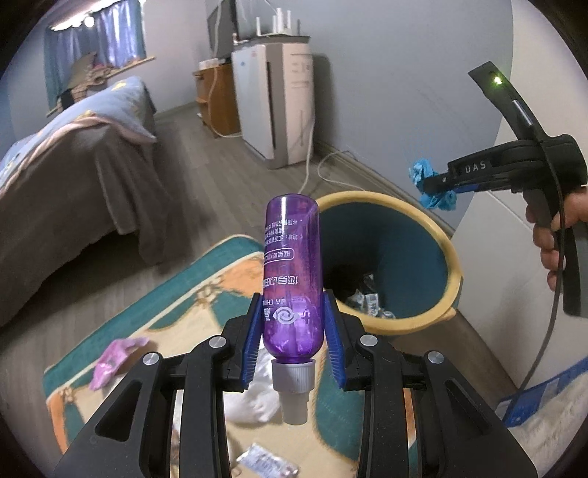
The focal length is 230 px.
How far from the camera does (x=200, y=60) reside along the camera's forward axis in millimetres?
1958

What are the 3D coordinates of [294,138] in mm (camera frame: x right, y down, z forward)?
(0, -454, 912)

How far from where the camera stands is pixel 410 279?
393 millimetres

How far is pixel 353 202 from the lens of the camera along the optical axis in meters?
0.380

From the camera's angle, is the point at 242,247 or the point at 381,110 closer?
the point at 242,247

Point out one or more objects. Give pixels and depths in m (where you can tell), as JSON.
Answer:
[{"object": "white cloth", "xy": [254, 401], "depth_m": 0.180}, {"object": "pink wrapper", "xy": [114, 357]}, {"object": "purple plastic bottle", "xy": [291, 272], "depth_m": 0.107}, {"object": "yellow-rimmed teal trash bin", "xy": [450, 257], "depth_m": 0.282}, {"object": "patterned rug", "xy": [191, 309], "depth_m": 0.267}, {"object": "white appliance", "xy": [283, 106], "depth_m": 0.786}]

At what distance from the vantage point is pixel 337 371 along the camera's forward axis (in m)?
0.074

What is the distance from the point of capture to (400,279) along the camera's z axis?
42.2cm

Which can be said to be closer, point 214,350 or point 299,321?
point 214,350

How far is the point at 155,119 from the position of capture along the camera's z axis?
214.4 cm

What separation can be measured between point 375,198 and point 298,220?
305 mm

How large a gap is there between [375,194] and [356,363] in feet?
1.179

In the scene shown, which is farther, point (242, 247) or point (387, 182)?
point (387, 182)

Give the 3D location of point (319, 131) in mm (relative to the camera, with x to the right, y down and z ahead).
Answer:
(118, -530, 985)

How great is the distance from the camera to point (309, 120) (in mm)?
880

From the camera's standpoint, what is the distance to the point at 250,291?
0.939ft

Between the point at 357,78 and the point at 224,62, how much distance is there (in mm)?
908

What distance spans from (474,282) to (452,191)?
36.2 centimetres
